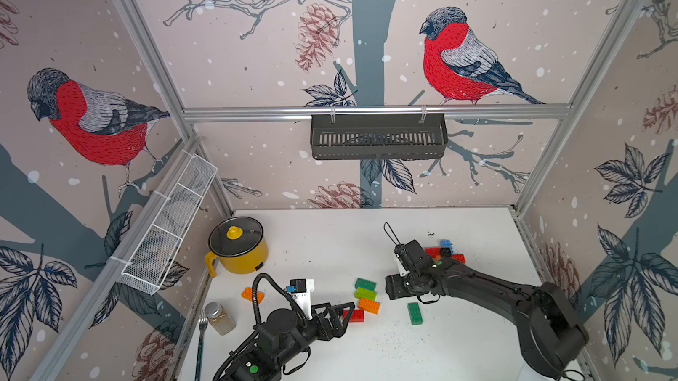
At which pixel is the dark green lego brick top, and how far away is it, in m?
(360, 282), 1.002 m
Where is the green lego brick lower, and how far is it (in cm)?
(414, 312), 93.3 cm
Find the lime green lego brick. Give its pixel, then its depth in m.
(365, 294), 0.968 m
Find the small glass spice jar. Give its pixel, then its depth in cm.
(219, 318), 85.2 cm
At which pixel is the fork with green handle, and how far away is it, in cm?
(203, 323), 92.7 cm
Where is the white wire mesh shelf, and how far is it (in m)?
(150, 256), 0.814 m
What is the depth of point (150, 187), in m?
0.824
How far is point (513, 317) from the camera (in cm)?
48.9
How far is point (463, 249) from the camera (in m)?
1.110
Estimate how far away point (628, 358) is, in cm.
75.9
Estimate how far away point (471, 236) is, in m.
1.156
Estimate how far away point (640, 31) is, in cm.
73.0
